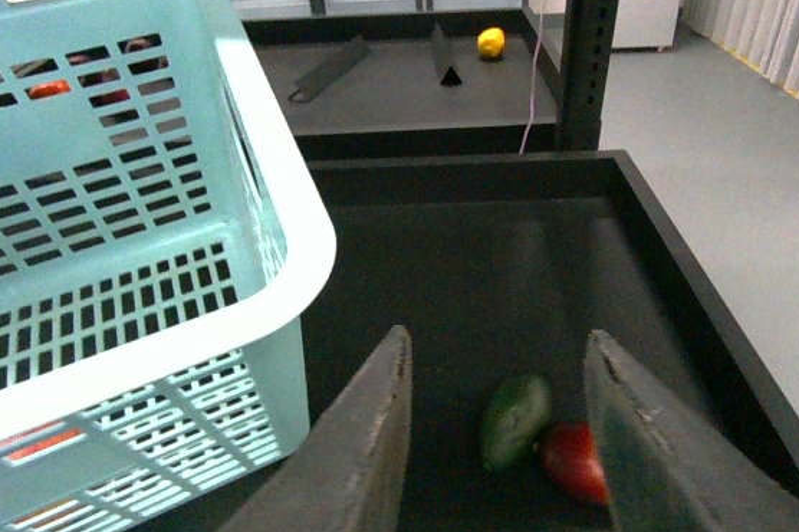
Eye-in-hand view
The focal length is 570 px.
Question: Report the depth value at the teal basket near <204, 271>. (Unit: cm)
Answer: 43.1 cm

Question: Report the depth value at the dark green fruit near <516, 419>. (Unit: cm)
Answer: 49.9 cm

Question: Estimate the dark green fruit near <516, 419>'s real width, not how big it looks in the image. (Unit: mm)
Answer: 49 mm

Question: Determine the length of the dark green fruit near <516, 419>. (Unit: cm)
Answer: 9.0 cm

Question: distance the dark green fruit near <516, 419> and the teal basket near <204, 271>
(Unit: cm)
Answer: 28.7 cm

